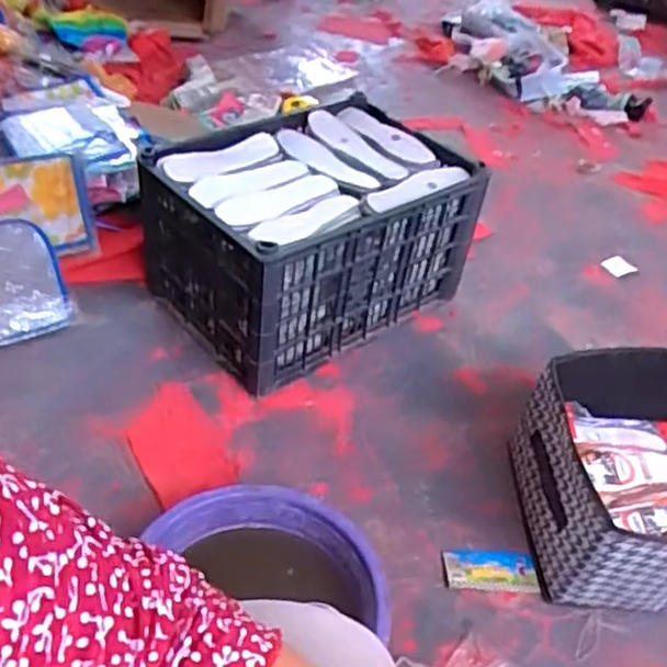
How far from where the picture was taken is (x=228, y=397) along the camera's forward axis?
3.757 ft

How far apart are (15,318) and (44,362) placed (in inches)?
3.81

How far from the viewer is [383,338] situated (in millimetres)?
1276

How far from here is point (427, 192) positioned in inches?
46.38

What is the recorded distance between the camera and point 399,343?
1273 mm

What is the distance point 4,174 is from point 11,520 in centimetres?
137.2

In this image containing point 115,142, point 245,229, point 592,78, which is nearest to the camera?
point 245,229

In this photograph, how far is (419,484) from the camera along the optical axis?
1.039 metres

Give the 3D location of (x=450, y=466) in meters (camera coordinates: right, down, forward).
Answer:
(0.176, 0.201, 1.072)

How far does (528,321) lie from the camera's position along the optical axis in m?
1.345

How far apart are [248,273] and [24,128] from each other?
3.036 feet

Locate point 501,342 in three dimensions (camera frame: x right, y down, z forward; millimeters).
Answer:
(311, 17, 1310)

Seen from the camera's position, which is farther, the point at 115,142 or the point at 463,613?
the point at 115,142

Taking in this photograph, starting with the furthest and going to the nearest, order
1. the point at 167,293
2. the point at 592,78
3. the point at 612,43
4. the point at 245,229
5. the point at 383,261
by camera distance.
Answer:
the point at 612,43 → the point at 592,78 → the point at 167,293 → the point at 383,261 → the point at 245,229

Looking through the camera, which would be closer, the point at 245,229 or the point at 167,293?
the point at 245,229

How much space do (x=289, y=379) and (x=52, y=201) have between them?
0.619m

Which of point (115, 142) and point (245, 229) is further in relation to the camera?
point (115, 142)

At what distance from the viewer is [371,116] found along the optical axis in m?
1.346

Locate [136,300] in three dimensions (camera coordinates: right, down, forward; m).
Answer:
(-0.373, -0.063, 1.344)

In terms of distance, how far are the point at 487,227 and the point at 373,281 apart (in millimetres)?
503

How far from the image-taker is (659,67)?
7.712 ft

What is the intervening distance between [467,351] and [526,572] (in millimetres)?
464

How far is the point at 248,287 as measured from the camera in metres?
1.046
